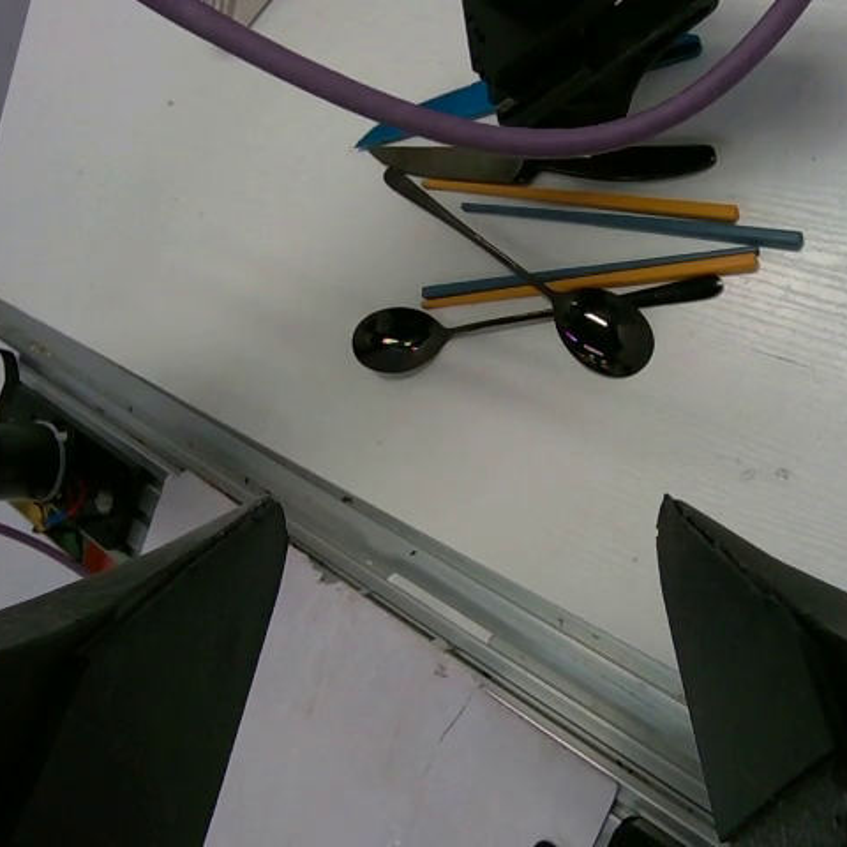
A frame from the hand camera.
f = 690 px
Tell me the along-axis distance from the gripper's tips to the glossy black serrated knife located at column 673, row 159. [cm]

24.0

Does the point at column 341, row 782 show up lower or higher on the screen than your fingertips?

lower

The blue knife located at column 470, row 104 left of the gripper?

yep

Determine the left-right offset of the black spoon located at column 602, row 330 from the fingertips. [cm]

right: 5.7

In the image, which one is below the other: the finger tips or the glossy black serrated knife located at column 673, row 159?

the finger tips

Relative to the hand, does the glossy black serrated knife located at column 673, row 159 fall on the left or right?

right

